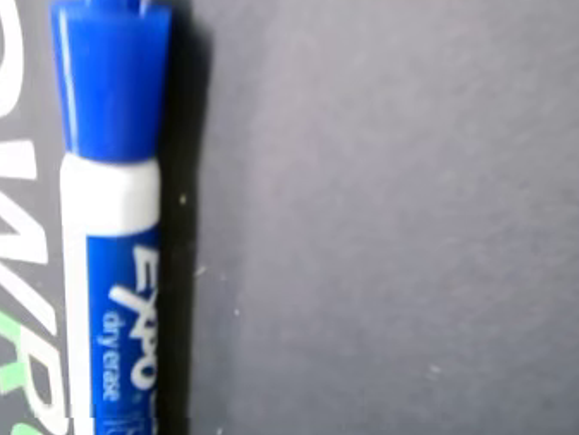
The surface at 313,2 sits eight centimetres from the camera.
Comparing how far the surface at 249,286 and the surface at 408,47 are from the camera, the nearer is the surface at 408,47.
Taking depth into account, the surface at 408,47 and the surface at 69,54 are five centimetres apart.
The distance of the surface at 576,411 from the surface at 313,2 is about six centimetres.
